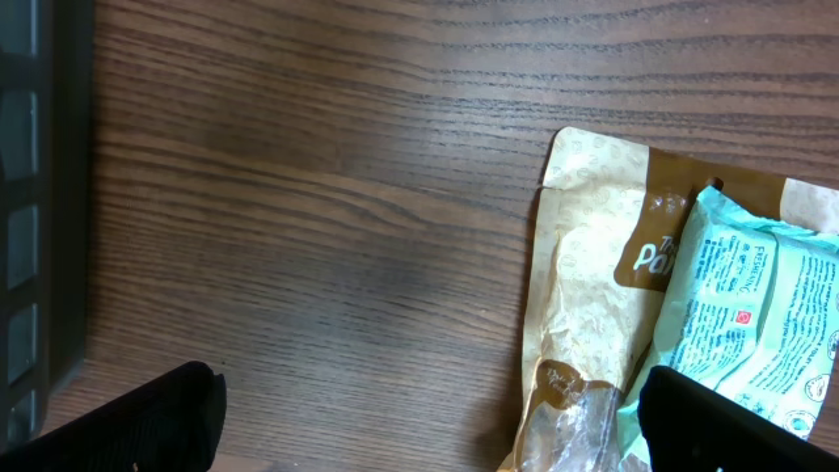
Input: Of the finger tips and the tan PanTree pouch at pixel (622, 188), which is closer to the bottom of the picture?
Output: the finger tips
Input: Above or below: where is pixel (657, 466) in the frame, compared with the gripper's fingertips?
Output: below
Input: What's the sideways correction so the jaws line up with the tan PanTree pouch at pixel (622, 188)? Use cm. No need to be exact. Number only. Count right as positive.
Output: +9
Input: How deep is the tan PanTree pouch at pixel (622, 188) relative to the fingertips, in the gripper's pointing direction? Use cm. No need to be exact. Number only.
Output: 11
